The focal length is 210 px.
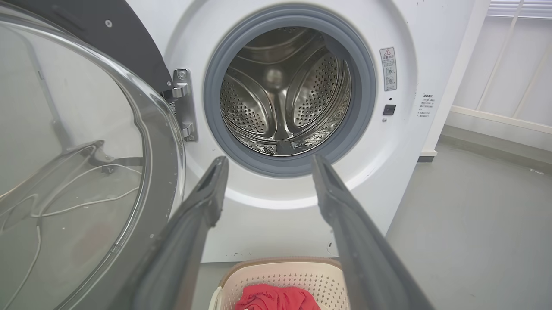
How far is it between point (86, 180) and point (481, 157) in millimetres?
1879

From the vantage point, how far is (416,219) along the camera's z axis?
82.7cm

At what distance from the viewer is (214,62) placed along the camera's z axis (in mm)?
377

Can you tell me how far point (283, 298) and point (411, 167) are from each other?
0.417 metres

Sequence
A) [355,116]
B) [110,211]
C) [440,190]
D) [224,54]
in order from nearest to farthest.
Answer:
1. [110,211]
2. [224,54]
3. [355,116]
4. [440,190]

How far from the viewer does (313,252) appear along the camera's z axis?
60.9 cm

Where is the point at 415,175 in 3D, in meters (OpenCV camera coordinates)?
(0.741, 0.134, 1.094)

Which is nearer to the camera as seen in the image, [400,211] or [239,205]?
[239,205]

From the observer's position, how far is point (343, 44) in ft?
1.237

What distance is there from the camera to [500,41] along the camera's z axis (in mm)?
1156

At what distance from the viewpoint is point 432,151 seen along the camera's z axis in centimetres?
121.4

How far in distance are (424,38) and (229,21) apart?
0.344 metres

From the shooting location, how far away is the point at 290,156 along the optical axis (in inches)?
20.59

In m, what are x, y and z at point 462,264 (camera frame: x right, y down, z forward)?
(0.613, 0.373, 0.652)

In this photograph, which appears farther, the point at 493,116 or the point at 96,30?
the point at 493,116

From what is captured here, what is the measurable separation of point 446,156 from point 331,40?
1361mm

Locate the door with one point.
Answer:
(78, 172)

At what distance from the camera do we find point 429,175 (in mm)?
1110
